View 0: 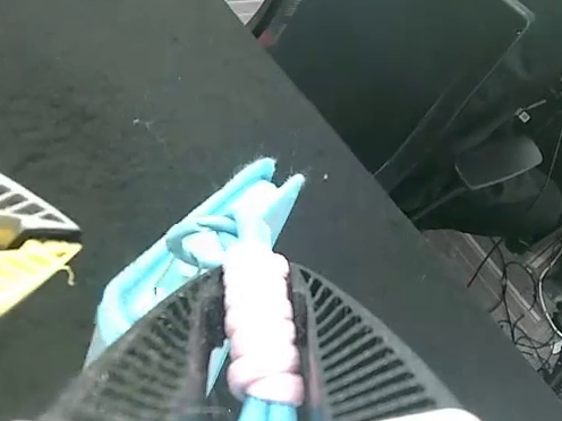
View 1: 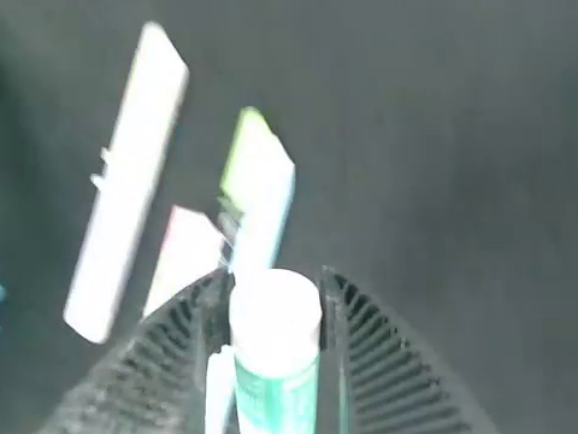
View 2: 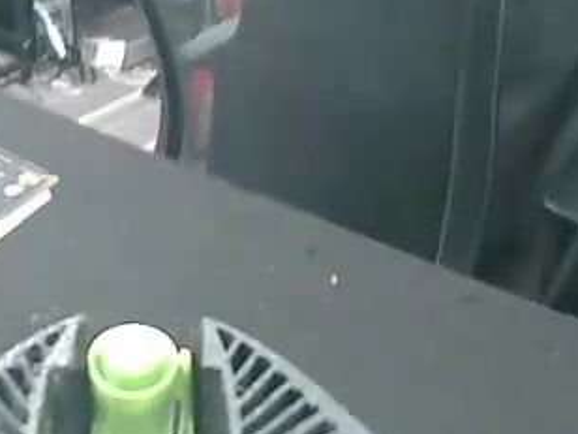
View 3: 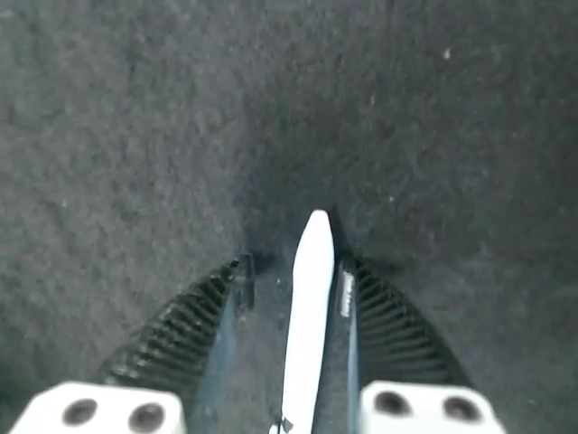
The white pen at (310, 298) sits 12cm from the camera.
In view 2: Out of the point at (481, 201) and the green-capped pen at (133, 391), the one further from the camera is the point at (481, 201).
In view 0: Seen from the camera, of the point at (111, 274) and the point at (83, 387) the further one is the point at (111, 274).
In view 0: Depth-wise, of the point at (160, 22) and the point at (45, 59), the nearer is the point at (45, 59).
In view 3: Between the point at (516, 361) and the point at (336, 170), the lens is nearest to the point at (336, 170).
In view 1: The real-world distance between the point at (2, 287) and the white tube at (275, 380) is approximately 20cm.
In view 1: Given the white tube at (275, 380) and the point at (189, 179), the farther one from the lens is the point at (189, 179).
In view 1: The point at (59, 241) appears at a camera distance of 27cm.
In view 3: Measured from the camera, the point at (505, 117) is 10cm away.
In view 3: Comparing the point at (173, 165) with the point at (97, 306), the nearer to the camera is the point at (173, 165).
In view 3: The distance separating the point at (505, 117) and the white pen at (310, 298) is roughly 7cm.
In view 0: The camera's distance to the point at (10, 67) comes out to 43cm.
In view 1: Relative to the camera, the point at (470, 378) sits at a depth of 28cm.
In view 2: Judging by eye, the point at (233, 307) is 51cm from the camera.
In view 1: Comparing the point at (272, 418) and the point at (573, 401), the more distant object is the point at (573, 401).
